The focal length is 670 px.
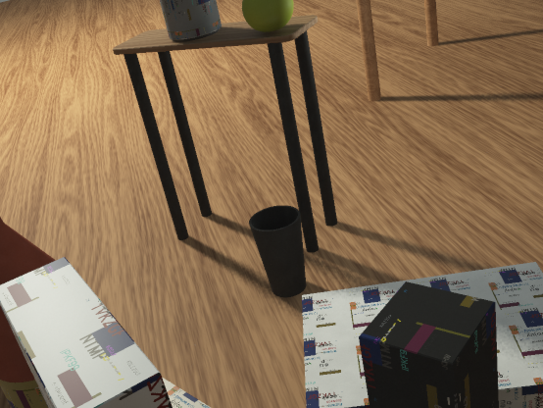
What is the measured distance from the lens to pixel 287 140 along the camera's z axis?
2.954 ft

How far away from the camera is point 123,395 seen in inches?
13.78

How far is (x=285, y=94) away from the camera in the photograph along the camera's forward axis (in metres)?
0.869

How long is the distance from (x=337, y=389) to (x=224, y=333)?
236 mm

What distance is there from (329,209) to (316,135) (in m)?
0.121

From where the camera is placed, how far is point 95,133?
1.659m

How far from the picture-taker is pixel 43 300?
0.448 m

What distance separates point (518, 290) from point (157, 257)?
550 millimetres

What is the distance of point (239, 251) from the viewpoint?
1.019 meters

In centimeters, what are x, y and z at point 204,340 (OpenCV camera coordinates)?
(-8.5, 17.2, 83.9)

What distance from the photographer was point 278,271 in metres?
0.866

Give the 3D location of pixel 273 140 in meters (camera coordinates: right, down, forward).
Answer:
(0.005, -0.130, 1.392)

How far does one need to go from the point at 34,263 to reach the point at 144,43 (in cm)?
47.2

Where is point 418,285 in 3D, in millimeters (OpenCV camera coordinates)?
(111, 62, 513)

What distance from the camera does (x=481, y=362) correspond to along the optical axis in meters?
0.477

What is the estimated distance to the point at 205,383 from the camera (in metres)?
0.766
